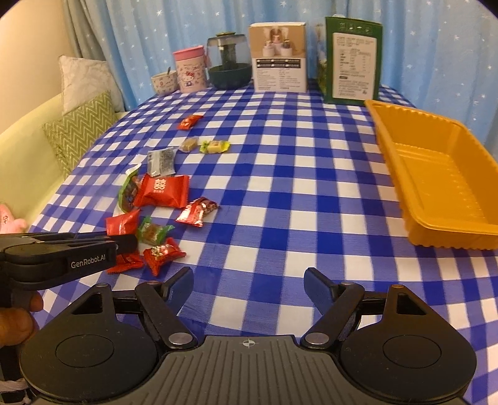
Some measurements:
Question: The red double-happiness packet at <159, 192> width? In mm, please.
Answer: 35 millimeters

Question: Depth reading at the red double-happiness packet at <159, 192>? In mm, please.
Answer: 264 millimeters

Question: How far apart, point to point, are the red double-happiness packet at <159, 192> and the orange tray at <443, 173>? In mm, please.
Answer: 418 millimeters

